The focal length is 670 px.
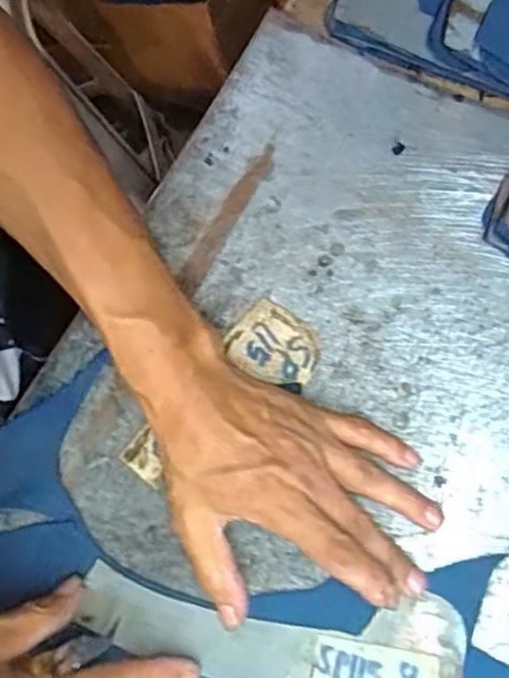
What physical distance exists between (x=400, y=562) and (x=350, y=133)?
0.903ft

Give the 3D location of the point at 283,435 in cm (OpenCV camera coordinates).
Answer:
(1.7, 5.0, 37.5)

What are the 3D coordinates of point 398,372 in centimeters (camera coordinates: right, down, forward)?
(8.9, 2.0, 41.3)

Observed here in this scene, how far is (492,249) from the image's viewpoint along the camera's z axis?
1.364 feet

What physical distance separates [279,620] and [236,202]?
9.92 inches

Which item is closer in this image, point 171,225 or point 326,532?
point 326,532

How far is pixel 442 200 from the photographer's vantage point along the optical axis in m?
0.432

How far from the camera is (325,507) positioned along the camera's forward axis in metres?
0.367

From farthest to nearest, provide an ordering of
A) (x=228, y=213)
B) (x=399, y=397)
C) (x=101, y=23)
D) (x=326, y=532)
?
(x=101, y=23), (x=228, y=213), (x=399, y=397), (x=326, y=532)

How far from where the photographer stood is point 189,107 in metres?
1.451

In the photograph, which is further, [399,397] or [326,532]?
[399,397]

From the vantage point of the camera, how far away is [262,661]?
0.386 m

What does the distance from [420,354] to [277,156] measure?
0.554ft

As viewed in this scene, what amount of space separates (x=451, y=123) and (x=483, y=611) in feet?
0.991

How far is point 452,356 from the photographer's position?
0.410 metres

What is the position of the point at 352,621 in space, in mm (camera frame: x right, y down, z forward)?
(55, 150, 383)

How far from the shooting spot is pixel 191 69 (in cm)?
133.6

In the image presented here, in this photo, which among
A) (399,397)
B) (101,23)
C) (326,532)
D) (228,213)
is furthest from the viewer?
(101,23)

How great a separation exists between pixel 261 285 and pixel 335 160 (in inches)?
4.04

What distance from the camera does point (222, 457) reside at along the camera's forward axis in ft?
1.202

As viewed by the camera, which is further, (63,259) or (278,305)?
(278,305)

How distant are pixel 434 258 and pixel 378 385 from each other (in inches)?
3.57

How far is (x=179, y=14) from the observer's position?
1.206 meters
